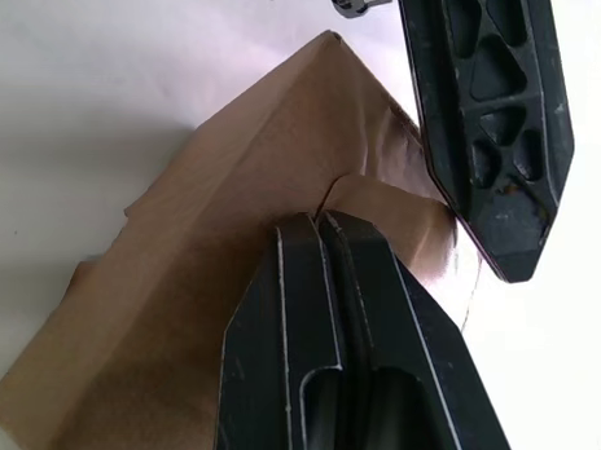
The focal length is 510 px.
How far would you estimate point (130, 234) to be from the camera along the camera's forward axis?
0.112 meters

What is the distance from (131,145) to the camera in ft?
0.435

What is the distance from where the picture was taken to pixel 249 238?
9.3cm

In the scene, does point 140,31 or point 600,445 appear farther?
point 600,445

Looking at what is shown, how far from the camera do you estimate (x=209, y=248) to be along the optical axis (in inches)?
3.39

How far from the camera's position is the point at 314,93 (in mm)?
104

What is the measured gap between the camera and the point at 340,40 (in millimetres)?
109

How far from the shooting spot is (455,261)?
0.388ft

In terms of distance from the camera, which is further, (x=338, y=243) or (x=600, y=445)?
(x=600, y=445)

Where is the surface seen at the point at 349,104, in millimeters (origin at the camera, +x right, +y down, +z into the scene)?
(10, -26, 111)

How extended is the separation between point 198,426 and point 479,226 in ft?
0.216

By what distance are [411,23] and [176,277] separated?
0.224ft

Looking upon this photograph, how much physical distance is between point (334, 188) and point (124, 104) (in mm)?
66

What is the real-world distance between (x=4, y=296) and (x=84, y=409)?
0.163 feet

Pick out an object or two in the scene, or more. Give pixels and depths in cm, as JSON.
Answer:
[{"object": "small cardboard box", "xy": [231, 272], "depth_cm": 8.9}]

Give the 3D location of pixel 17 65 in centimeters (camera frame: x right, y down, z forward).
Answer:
(-7.1, -4.0, 11.8)

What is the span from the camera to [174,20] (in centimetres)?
14.9

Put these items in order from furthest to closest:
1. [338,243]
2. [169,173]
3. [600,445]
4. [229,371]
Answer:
[600,445] > [169,173] > [338,243] > [229,371]
